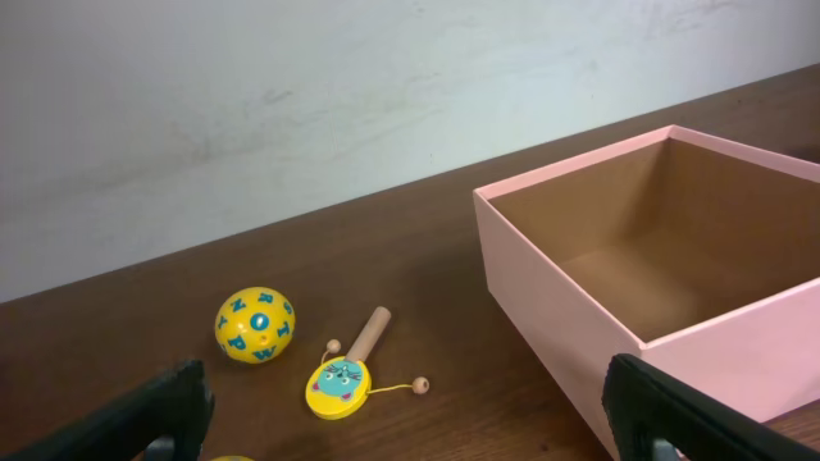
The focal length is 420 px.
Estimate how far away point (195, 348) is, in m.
0.402
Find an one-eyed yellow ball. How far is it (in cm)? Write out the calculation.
Location: (254, 325)
Opposite edges: (229, 298), (281, 351)
Size in the image = √((281 − 229)² + (351 − 298)²) = 74 px
Real size ≈ 6.1 cm
Depth = focal length × real size / size in the image = 420 × 6.1 / 74 = 34.6 cm
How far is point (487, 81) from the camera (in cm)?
59.1
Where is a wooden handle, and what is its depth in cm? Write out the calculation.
Location: (368, 337)
Opposite edges: (352, 362), (385, 308)
Size in the image = √((385 − 352)² + (362 − 308)²) = 63 px
Real size ≈ 5.5 cm
Depth = focal length × real size / size in the image = 420 × 5.5 / 63 = 36.7 cm
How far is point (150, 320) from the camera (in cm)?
46.3
